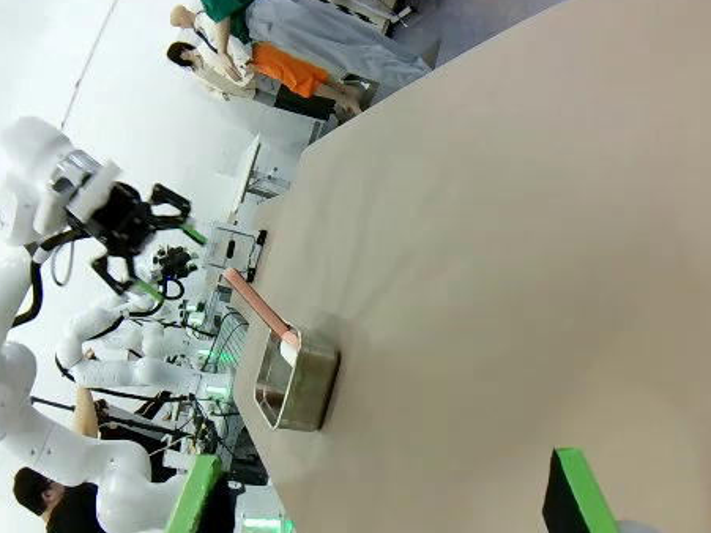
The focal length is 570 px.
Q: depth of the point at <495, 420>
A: 37.1 centimetres or so.
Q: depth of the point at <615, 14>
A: 37.3 centimetres or so.
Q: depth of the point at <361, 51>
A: 250.1 centimetres or so.
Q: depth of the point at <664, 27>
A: 31.8 centimetres or so.
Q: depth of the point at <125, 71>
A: 464.0 centimetres or so.
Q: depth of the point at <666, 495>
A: 22.6 centimetres or so.
